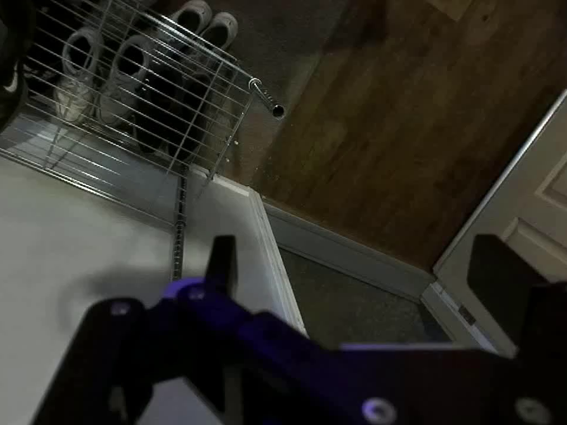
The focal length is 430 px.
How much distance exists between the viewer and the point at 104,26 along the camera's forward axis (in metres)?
1.190

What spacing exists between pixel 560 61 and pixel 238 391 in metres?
2.034

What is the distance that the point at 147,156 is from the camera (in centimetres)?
139.4

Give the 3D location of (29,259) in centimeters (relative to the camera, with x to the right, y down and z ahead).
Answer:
(-43.7, 8.1, 73.7)

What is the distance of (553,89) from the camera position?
174.7 cm

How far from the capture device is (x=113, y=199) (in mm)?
1070

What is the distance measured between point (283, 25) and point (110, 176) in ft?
2.519

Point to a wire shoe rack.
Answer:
(130, 77)

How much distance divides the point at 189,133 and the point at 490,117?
1200 millimetres

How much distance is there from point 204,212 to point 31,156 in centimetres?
46.5

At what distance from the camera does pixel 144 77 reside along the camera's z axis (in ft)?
4.079

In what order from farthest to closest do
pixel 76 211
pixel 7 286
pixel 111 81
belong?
1. pixel 111 81
2. pixel 76 211
3. pixel 7 286

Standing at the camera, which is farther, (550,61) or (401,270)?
(401,270)

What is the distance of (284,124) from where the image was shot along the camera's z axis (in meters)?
1.621

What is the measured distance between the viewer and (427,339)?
2.331m

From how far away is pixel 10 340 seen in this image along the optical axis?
583 mm

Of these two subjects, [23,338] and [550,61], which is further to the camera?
[550,61]

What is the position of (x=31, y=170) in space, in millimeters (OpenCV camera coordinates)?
(-590, -99, 1004)
